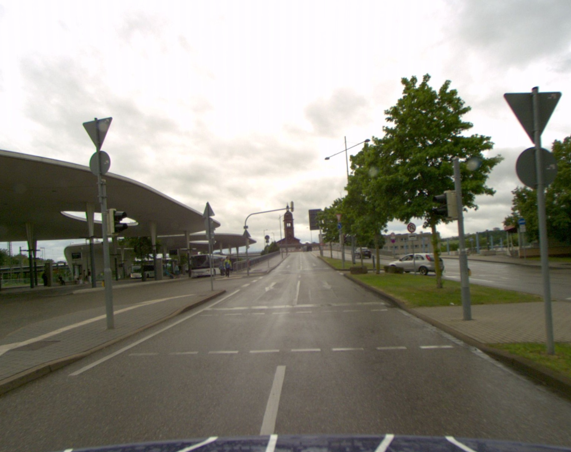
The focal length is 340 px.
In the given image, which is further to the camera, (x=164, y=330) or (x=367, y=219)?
(x=367, y=219)

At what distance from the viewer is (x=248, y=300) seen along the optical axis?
13.6 meters

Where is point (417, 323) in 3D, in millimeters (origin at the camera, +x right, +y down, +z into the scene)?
(3111, 2331, 8044)

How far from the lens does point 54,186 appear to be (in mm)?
21425

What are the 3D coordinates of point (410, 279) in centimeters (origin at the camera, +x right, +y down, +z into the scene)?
(668, 289, 1842)

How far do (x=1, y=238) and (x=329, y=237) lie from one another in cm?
4376

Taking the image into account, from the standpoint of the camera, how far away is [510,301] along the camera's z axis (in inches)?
417

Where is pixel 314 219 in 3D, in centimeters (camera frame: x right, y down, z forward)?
(505, -91, 6224)

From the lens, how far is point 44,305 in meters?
15.1

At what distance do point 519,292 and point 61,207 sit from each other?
30768 mm

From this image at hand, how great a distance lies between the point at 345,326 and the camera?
26.3 feet

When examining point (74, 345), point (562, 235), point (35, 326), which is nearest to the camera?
point (74, 345)

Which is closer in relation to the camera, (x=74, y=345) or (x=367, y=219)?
(x=74, y=345)

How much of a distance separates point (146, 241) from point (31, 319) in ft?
155

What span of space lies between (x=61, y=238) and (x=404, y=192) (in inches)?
2026

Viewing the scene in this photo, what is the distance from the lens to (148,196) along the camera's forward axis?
27.9m

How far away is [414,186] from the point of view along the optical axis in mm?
13068

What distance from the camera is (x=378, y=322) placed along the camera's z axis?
8.43 meters

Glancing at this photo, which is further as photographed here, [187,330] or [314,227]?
[314,227]

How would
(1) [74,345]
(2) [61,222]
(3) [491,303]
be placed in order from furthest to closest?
(2) [61,222] > (3) [491,303] > (1) [74,345]

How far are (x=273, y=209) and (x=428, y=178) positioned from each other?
1621 cm

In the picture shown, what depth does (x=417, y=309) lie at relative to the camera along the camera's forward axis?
9.70 meters

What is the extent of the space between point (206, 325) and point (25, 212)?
27.7m
